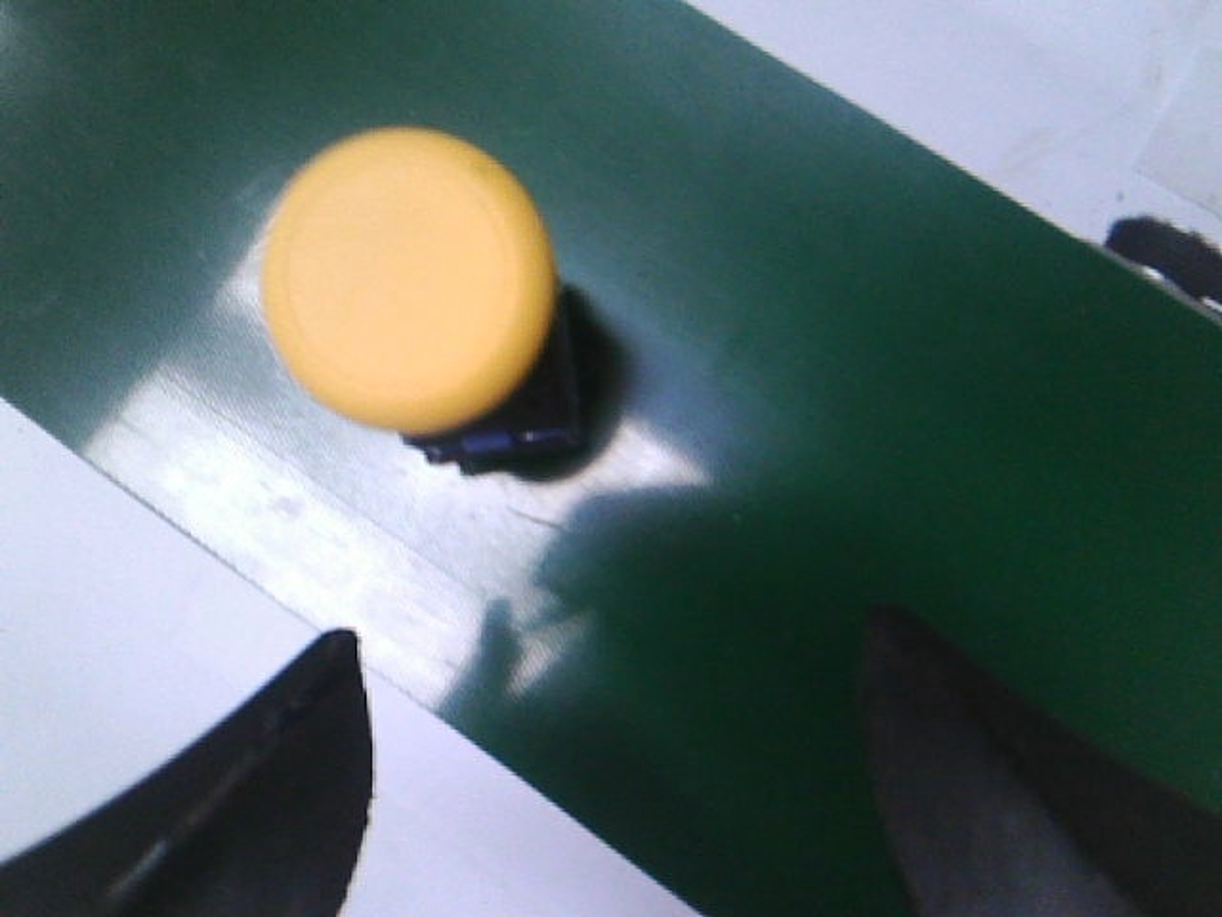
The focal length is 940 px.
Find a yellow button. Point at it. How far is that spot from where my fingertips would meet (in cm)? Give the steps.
Where the fingertips would meet: pixel (629, 694), depth ≈ 11.7 cm
Yellow button: pixel (409, 272), depth ≈ 11.7 cm
Forward = object depth − fingertip depth = 11.7 − 11.7 = 0.0 cm
Right of the fingertips ≈ -2.7 cm
Down from the fingertips ≈ -5.2 cm
Distance = √(forward² + right² + down²) = √(0.0² + (-2.7)² + (-5.2)²) = 5.9 cm
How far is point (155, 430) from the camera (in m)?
0.196
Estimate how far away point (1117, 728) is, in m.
0.179
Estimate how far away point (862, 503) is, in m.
0.186
